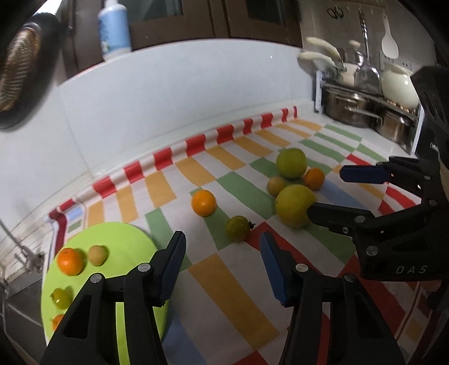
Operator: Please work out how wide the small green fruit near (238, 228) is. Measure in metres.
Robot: That'd be about 0.029 metres.
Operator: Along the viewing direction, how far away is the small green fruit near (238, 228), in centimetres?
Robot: The depth is 18.2 centimetres.
